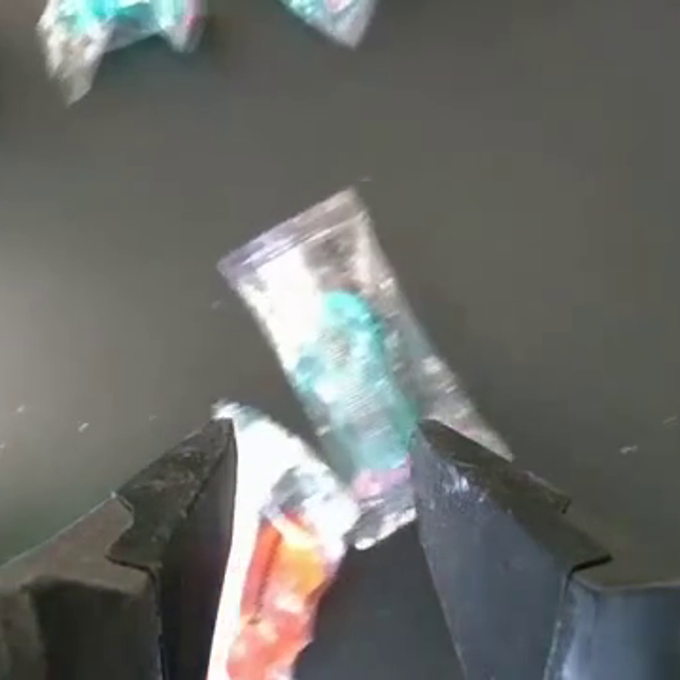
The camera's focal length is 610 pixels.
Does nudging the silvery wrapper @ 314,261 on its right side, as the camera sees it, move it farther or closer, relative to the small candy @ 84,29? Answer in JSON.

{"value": "closer"}

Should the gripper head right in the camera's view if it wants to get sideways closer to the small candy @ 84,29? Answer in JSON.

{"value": "no"}

